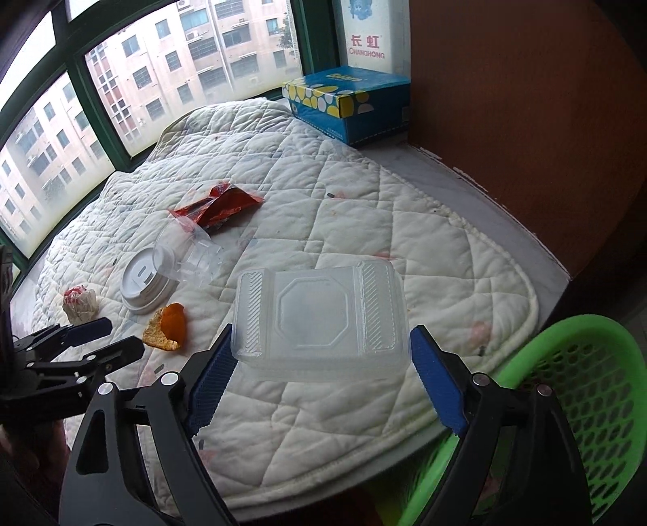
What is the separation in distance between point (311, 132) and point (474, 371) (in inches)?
15.88

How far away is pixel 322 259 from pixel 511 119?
242 mm

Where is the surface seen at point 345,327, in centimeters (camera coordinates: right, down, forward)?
(0.9, 2.9, 10.5)

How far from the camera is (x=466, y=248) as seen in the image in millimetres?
206

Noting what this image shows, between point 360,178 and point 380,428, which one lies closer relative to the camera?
point 380,428

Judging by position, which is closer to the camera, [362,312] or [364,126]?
[362,312]

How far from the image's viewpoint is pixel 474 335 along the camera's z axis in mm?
158

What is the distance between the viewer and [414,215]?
0.239 meters

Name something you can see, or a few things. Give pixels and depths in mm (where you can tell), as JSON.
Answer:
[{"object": "green mesh basket", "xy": [586, 384]}, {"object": "clear plastic clamshell box", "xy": [320, 316]}, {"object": "quilted bed", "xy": [425, 243], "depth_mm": 217}]

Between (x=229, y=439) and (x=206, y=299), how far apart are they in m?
0.131

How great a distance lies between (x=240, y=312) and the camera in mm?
106

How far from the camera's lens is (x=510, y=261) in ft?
0.622

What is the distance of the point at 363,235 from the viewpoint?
0.233 m

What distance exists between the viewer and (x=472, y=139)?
0.746ft

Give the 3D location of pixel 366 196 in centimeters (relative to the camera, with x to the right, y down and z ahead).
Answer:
(4.5, -7.1, 26.4)

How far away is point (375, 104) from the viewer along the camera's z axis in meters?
0.299

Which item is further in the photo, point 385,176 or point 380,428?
point 385,176

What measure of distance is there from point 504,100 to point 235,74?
65.3cm
